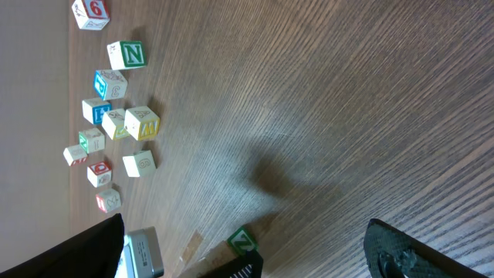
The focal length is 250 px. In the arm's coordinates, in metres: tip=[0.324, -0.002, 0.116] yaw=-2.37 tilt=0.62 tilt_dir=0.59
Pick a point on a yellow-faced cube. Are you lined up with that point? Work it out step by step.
Yellow-faced cube: at (141, 123)
Going straight down, the gripper lands at: (340, 141)
Error right in the picture: about -0.228 m
Error up in the picture: about -0.017 m, ignoring height (the point only appears above the landing spot because of the viewpoint)
Picture right, in the arm's axes = (cos(yaw), sin(yaw)) = (cos(-2.37), sin(-2.37)) = (-0.717, -0.697)
Picture up, in the arm's axes = (-sin(yaw), cos(yaw)) = (0.697, -0.717)
Move = error right * picture right + error up * picture up = -0.228 * (-0.717, -0.697) + (-0.017) * (0.697, -0.717) = (0.152, 0.171) m
Target = tip + move = (0.324, -0.002) + (0.152, 0.171) = (0.476, 0.169) m
Distance to move = sqrt(0.152^2 + 0.171^2) = 0.229 m
Lined up (within 0.02 m)? 0.229 >= 0.02, so no
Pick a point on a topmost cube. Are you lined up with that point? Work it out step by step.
Topmost cube: at (88, 15)
Going straight down, the gripper lands at: (340, 141)
Error right in the picture: about -0.316 m
Error up in the picture: about 0.110 m
Picture right, in the arm's axes = (cos(yaw), sin(yaw)) = (cos(-2.37), sin(-2.37)) = (-0.717, -0.697)
Picture up, in the arm's axes = (-sin(yaw), cos(yaw)) = (0.697, -0.717)
Move = error right * picture right + error up * picture up = -0.316 * (-0.717, -0.697) + 0.110 * (0.697, -0.717) = (0.303, 0.141) m
Target = tip + move = (0.324, -0.002) + (0.303, 0.141) = (0.627, 0.139) m
Distance to move = sqrt(0.303^2 + 0.141^2) = 0.334 m
Lined up (within 0.02 m)? 0.334 >= 0.02, so no
